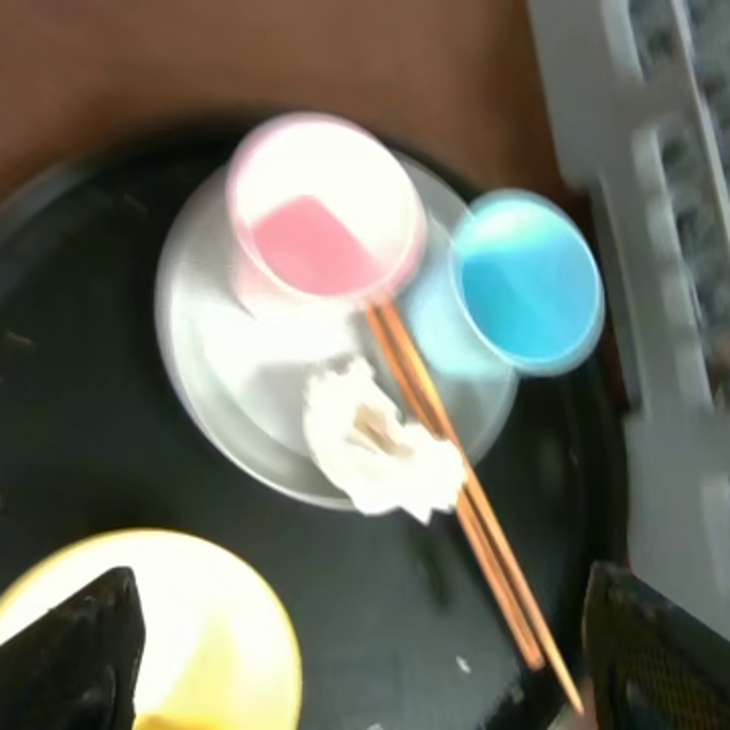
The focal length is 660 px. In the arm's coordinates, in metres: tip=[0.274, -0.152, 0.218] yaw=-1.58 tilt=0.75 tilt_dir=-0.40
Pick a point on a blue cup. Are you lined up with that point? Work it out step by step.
Blue cup: pixel (503, 301)
Where the gripper would land if lowered straight down: (212, 543)
Gap right in the image ≈ 0.136 m
Gap up in the image ≈ 0.117 m
Image right, in the arm's axes = (cos(yaw), sin(yaw)) = (cos(-1.58), sin(-1.58)) = (-0.009, -1.000)
Image up, in the arm's axes = (-sin(yaw), cos(yaw)) = (1.000, -0.009)
Move = gap right × image right + gap up × image up = 0.136 × (-0.009, -1.000) + 0.117 × (1.000, -0.009) = (0.116, -0.137) m
Goal = tip + move = (0.274, -0.152) + (0.116, -0.137) = (0.390, -0.289) m
Length of the move = √(0.116² + (-0.137)²) = 0.180 m
Lined up (within 0.02 m)? 0.180 ≥ 0.02, so no
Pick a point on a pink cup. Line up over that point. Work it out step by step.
Pink cup: pixel (323, 203)
Where the gripper would land if lowered straight down: (212, 543)
Gap right in the image ≈ 0.036 m
Gap up in the image ≈ 0.142 m
Image right, in the arm's axes = (cos(yaw), sin(yaw)) = (cos(-1.58), sin(-1.58)) = (-0.009, -1.000)
Image up, in the arm's axes = (-sin(yaw), cos(yaw)) = (1.000, -0.009)
Move = gap right × image right + gap up × image up = 0.036 × (-0.009, -1.000) + 0.142 × (1.000, -0.009) = (0.142, -0.037) m
Goal = tip + move = (0.274, -0.152) + (0.142, -0.037) = (0.416, -0.189) m
Length of the move = √(0.142² + (-0.037)²) = 0.147 m
Lined up to begin with (within 0.02 m)? 0.147 ≥ 0.02, so no
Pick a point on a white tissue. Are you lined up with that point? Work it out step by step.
White tissue: pixel (396, 467)
Where the gripper would land if lowered straight down: (212, 543)
Gap right in the image ≈ 0.080 m
Gap up in the image ≈ 0.034 m
Image right, in the arm's axes = (cos(yaw), sin(yaw)) = (cos(-1.58), sin(-1.58)) = (-0.009, -1.000)
Image up, in the arm's axes = (-sin(yaw), cos(yaw)) = (1.000, -0.009)
Move = gap right × image right + gap up × image up = 0.080 × (-0.009, -1.000) + 0.034 × (1.000, -0.009) = (0.033, -0.080) m
Goal = tip + move = (0.274, -0.152) + (0.033, -0.080) = (0.307, -0.232) m
Length of the move = √(0.033² + (-0.080)²) = 0.087 m
Lined up (within 0.02 m)? 0.087 ≥ 0.02, so no
